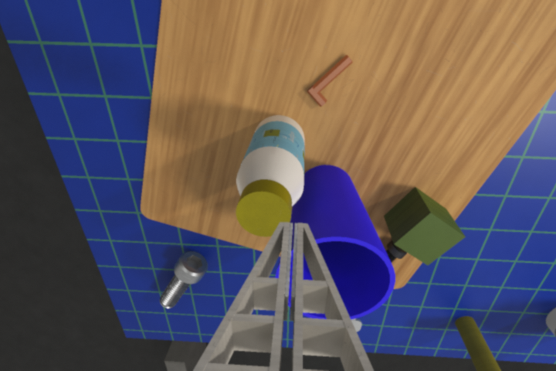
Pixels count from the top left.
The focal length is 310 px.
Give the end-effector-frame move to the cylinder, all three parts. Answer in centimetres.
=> 19.5 right, 23.9 down and 12.2 forward
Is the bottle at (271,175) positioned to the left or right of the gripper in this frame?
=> left
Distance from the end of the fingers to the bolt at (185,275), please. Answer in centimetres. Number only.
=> 22.8
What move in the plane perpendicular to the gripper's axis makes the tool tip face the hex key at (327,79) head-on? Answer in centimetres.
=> 2.1 right and 3.2 up
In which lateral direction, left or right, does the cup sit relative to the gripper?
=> right
